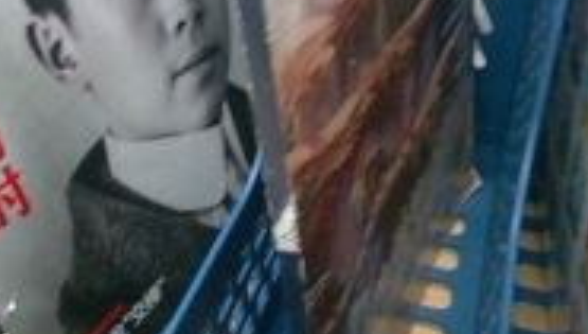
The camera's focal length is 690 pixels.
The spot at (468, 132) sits thirteen inches from the camera.
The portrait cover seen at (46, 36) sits eight inches from the camera.
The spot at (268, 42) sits five inches from the camera.
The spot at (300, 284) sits seven inches from the camera.
